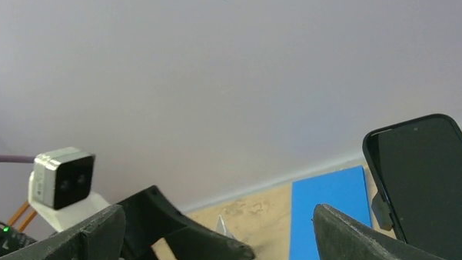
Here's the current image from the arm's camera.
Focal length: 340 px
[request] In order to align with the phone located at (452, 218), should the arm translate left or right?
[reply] right
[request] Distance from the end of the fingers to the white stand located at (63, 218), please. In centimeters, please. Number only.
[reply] 16.9
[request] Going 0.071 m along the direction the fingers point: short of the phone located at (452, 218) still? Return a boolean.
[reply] False
